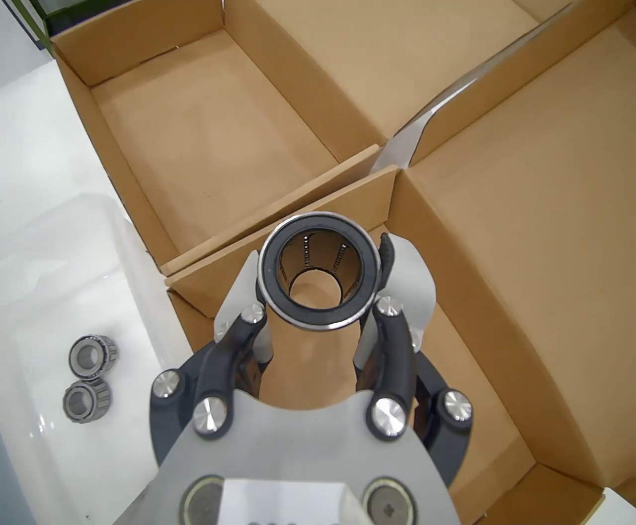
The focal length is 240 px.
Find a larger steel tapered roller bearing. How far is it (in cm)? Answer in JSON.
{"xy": [323, 241], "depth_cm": 11.0}
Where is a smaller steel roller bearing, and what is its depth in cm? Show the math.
Position in the image: (93, 354)
Endpoints: (71, 369), (112, 341)
Apparent span = sqrt((112 - 71)**2 + (369 - 341)**2) = 50 px
Real span ~ 4.0 cm
Depth = focal length * real span / apparent span = 240 * 4.0 / 50 = 19.2 cm
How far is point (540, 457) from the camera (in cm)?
18.9
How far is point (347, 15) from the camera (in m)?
0.23
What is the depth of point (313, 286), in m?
0.23
